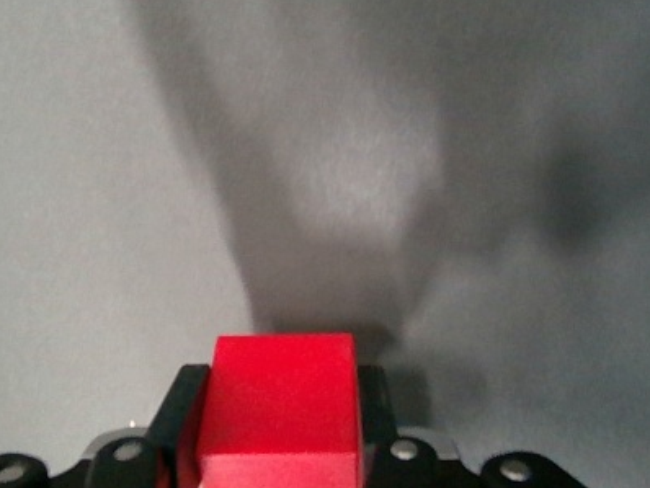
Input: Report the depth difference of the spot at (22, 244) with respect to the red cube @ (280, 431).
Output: ~4.5 centimeters
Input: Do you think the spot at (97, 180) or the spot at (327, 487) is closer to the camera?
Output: the spot at (327, 487)
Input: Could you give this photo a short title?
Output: Red block in a black gripper
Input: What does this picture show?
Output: A black robotic gripper holds a bright red block against a plain grey surface with soft shadows falling across it.
